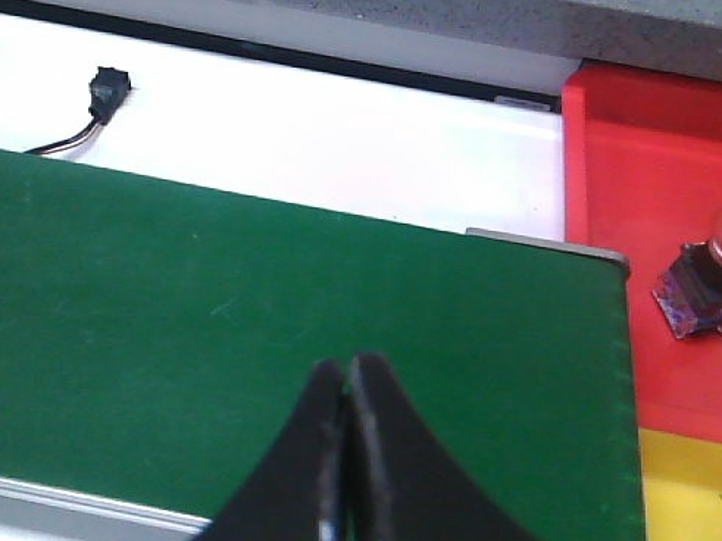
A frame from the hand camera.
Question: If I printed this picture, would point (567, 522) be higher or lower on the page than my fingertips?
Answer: lower

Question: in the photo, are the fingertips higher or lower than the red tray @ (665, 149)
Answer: lower

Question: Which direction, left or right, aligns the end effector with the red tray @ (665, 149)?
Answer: right

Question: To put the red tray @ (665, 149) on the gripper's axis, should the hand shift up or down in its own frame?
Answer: down

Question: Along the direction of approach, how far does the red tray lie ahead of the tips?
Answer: approximately 36.9 cm

